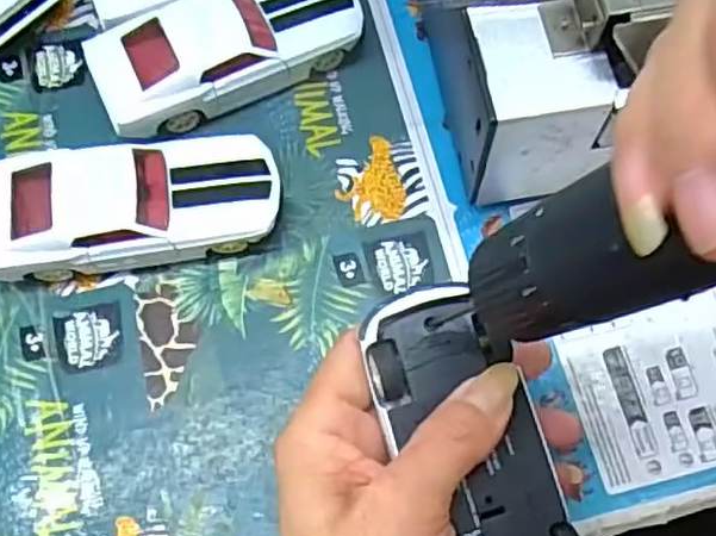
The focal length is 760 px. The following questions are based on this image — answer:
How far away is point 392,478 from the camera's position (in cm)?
22.8

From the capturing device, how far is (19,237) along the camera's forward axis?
0.320 metres

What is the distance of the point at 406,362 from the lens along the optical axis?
0.268 m

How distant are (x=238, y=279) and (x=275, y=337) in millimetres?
32

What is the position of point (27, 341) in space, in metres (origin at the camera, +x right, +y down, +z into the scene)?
(-0.144, 0.032, 0.335)

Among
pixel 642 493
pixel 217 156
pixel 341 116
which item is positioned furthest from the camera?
pixel 341 116

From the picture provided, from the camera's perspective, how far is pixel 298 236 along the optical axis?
1.150ft

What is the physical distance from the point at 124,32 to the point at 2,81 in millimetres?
74

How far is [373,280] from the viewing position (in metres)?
0.343

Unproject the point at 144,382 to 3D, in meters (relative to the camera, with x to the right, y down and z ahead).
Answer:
(-0.091, 0.049, 0.328)

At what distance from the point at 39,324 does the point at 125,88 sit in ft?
0.368

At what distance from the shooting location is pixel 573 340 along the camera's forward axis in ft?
1.078

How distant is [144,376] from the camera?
32.9cm

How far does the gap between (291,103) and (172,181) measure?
0.078m

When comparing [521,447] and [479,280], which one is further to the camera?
[521,447]

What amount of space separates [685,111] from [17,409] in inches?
11.59

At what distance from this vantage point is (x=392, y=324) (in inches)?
10.68

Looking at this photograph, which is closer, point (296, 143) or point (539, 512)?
point (539, 512)

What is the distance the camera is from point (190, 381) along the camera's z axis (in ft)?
1.080

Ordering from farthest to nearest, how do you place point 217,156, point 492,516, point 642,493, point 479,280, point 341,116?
point 341,116 > point 217,156 > point 642,493 > point 492,516 > point 479,280

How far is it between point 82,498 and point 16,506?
26mm

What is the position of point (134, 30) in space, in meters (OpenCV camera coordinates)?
(-0.104, -0.111, 0.354)

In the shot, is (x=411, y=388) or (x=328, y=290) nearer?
(x=411, y=388)
